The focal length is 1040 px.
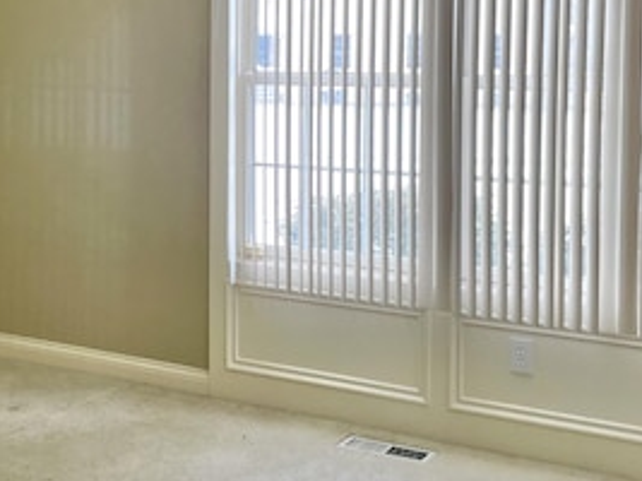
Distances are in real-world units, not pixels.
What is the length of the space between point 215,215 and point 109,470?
112 centimetres

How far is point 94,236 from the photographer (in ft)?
14.4

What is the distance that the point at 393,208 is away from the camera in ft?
12.3

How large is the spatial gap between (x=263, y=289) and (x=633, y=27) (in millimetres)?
1646

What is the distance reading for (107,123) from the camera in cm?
430

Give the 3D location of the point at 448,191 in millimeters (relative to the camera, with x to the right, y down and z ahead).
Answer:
(429, -175, 3663)

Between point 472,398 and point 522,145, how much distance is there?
917 millimetres

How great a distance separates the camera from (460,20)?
355cm

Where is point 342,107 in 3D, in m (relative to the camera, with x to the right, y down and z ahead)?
(0.07, -0.48, 3.76)

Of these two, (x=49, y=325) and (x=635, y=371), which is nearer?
(x=635, y=371)

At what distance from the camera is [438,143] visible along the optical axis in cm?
365

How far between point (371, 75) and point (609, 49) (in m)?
0.79

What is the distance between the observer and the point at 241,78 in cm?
396

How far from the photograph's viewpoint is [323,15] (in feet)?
12.2

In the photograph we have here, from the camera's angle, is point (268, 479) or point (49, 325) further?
point (49, 325)

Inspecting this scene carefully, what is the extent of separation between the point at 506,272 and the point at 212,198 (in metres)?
1.17

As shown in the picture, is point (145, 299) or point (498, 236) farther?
point (145, 299)

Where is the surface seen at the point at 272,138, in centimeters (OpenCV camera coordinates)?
(-18, -39, 392)

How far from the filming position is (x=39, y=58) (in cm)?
439

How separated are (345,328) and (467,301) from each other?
504 mm

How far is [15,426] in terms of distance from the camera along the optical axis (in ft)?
12.4
